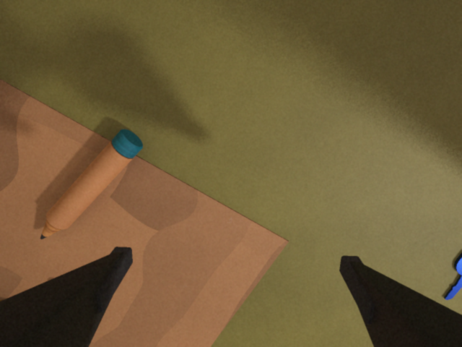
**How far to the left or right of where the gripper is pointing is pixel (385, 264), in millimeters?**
right by 108 mm

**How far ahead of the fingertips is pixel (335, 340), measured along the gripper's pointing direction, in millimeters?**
86 mm

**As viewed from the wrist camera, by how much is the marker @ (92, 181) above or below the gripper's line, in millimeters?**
up by 12 mm

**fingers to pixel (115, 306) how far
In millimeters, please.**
166 mm

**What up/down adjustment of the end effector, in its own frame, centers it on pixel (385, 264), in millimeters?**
down by 54 mm

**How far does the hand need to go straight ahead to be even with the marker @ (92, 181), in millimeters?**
68 mm

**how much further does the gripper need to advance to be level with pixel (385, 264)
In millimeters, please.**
84 mm

